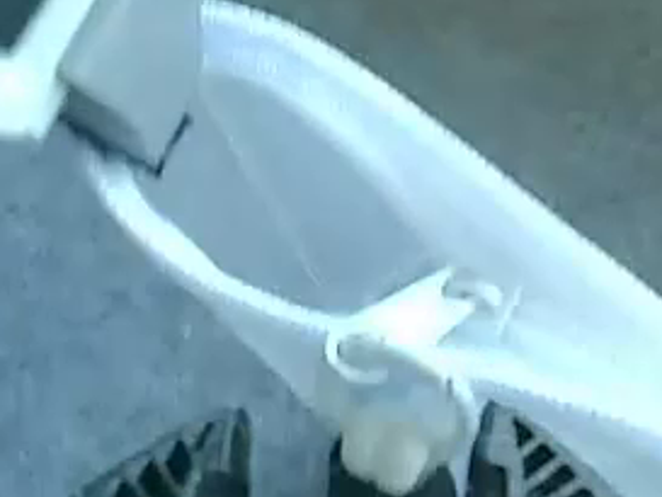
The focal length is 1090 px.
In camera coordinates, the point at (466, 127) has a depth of 482 mm.
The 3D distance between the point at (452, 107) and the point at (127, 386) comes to 200 mm.
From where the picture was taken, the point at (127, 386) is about 388 mm away.
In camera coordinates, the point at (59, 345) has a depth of 407 mm.
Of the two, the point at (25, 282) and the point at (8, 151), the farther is the point at (8, 151).
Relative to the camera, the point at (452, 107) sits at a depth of 494 mm.
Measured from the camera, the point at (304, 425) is 368 mm away.
